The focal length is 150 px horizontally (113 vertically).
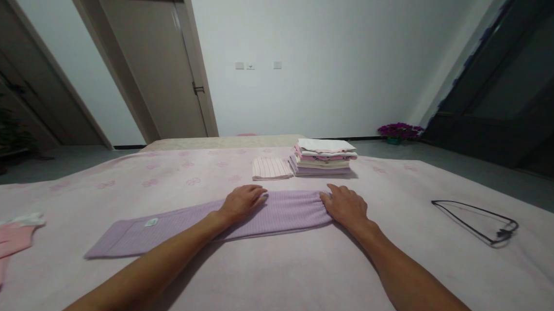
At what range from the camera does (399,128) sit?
7.234ft

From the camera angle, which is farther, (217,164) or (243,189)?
(217,164)

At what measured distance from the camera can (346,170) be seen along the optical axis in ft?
1.956

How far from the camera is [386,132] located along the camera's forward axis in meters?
2.247

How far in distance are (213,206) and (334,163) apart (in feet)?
1.416

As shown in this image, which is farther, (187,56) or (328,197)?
(187,56)

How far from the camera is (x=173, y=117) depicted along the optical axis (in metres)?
1.888

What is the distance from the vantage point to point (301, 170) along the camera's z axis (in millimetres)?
570

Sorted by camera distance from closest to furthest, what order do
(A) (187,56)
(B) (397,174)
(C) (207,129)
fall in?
1. (B) (397,174)
2. (A) (187,56)
3. (C) (207,129)

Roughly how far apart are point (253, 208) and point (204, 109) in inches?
75.52

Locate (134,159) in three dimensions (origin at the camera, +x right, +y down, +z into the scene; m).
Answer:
(-0.696, 0.027, 0.708)

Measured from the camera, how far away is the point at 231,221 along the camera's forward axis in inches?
13.71

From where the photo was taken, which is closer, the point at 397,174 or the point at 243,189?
the point at 243,189

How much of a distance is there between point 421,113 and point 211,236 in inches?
113.22

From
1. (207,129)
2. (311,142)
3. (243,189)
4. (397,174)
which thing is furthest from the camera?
(207,129)

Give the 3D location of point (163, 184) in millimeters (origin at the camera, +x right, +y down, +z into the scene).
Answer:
(-408, 136, 535)

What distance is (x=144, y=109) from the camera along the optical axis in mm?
1706

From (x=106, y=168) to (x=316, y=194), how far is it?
0.886 meters

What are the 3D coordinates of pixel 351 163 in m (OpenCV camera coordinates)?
(0.349, 0.047, 0.731)

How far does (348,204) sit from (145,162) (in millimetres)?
853

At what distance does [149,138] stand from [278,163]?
7.067 ft

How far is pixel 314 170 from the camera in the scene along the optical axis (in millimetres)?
576

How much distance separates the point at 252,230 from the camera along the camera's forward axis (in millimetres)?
360
